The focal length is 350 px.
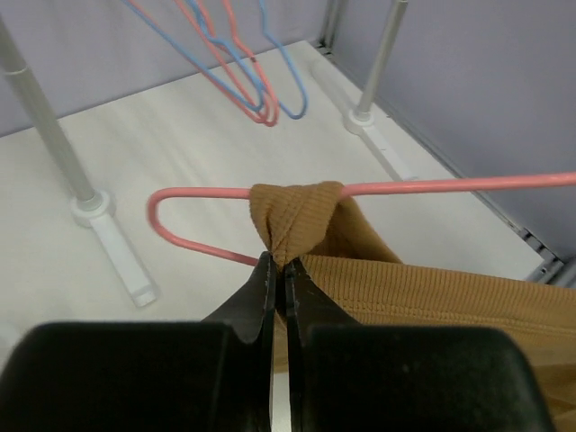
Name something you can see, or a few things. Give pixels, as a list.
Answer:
- pink wire hanger (198,193)

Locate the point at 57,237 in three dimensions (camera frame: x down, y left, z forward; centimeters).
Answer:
(2.6, 34.4, 51.5)

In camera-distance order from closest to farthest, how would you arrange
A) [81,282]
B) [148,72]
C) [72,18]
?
[81,282]
[72,18]
[148,72]

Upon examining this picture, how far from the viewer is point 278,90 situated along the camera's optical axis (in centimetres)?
74.8

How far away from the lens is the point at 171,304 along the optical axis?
486mm

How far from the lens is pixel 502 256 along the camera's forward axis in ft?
1.985

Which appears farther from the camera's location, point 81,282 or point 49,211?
point 49,211

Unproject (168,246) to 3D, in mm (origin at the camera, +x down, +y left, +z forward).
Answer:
(41, 183, 531)

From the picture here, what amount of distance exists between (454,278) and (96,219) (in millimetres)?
504

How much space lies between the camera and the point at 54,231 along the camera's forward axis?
1.699 feet

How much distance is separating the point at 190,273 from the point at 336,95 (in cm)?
48.1

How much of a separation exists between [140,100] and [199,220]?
0.300m

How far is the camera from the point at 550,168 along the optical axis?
611 mm

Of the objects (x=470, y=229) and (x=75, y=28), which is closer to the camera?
(x=75, y=28)

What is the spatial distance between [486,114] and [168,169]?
59.5cm

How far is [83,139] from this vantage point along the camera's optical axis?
2.015 feet

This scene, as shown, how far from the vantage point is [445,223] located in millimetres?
624

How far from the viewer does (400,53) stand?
750mm
